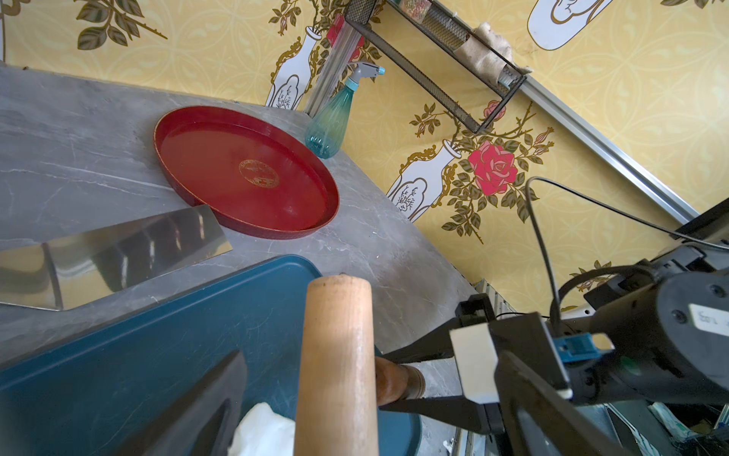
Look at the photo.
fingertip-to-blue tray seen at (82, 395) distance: 9 in
